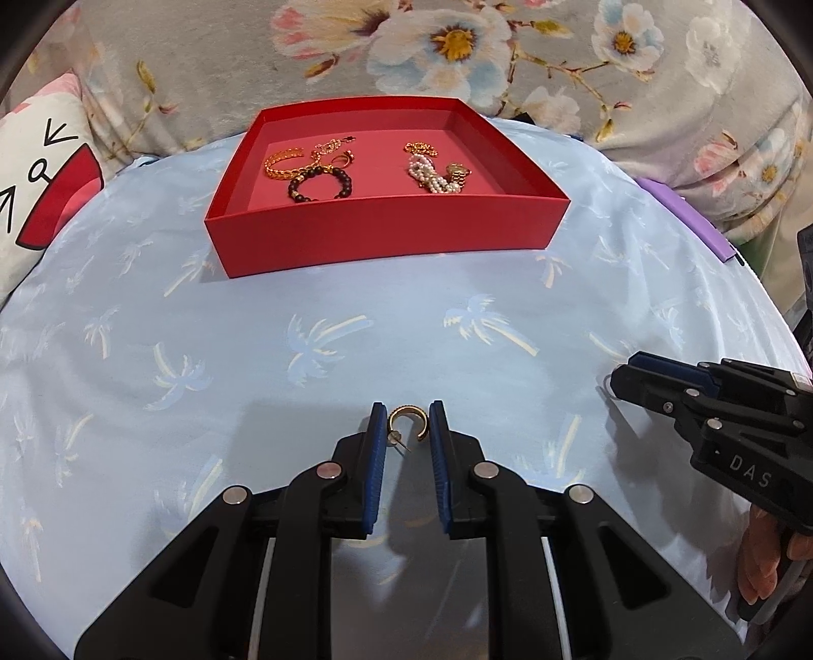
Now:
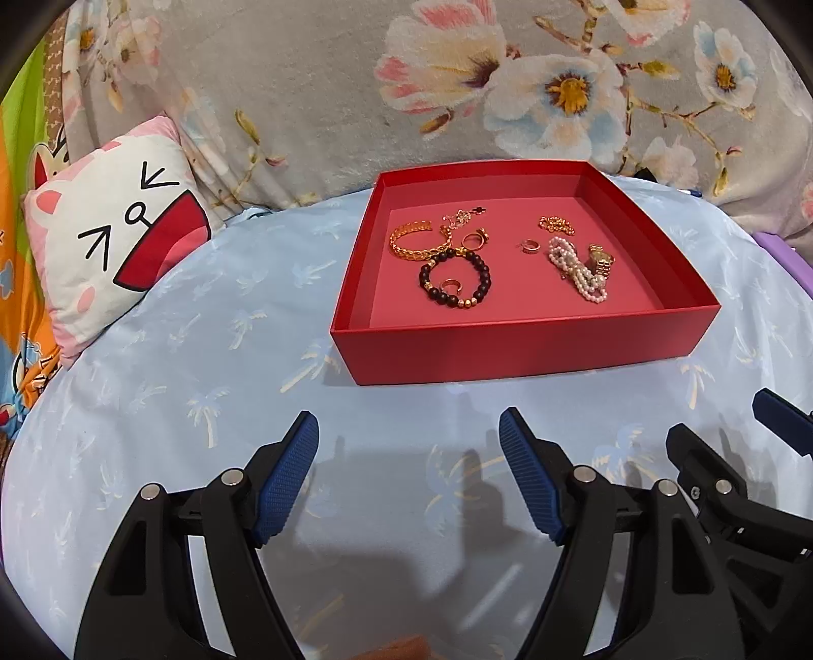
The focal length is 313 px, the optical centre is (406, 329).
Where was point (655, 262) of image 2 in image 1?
[511, 174]
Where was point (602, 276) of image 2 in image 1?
[457, 185]
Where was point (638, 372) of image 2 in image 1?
[490, 256]
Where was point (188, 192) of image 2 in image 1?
[85, 145]
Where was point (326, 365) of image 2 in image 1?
[203, 268]
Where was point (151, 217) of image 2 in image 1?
[51, 173]
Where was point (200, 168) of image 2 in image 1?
[97, 122]
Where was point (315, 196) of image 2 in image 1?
[201, 141]
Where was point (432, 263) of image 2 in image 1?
[301, 178]
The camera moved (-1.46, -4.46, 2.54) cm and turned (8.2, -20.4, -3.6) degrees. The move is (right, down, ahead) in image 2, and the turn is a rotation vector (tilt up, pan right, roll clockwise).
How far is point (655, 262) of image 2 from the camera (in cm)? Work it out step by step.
Same point in image 1: (511, 174)
Lens distortion: too large to triangulate
Depth by eye ≈ 19.2 cm
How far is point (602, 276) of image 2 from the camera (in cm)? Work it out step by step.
Same point in image 1: (457, 185)
Lens distortion: too large to triangulate
Depth by eye ≈ 20.7 cm
